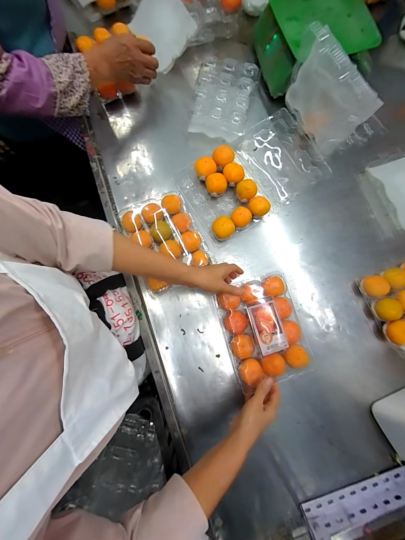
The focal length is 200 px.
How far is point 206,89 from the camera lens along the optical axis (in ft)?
1.826

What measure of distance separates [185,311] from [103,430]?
286 millimetres

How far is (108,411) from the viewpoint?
0.231 m

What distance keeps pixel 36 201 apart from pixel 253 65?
652 mm

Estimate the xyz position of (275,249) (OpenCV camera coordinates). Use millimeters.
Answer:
(183, -51, 513)

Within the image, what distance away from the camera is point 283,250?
51.3 cm

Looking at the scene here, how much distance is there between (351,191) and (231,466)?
2.163 ft

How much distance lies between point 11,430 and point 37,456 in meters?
0.033

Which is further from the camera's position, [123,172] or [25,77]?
[123,172]

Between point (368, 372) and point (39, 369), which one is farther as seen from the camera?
point (368, 372)

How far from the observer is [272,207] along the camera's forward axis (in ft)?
1.717

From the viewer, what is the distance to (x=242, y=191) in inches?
19.53

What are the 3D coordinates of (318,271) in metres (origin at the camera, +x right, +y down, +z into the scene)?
(0.289, 0.004, 0.504)

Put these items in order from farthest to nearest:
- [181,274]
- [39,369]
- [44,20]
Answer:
[44,20]
[181,274]
[39,369]

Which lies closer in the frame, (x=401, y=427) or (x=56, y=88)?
(x=401, y=427)

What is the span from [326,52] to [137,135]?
462mm

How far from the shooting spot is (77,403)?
0.668 ft

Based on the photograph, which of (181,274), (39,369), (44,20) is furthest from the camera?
(44,20)

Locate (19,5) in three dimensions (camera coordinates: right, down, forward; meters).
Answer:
(-0.340, -0.491, 0.377)

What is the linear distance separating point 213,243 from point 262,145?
31.3cm

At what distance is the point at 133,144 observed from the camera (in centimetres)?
56.5

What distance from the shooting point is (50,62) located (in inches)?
16.18

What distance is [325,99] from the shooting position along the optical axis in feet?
1.429
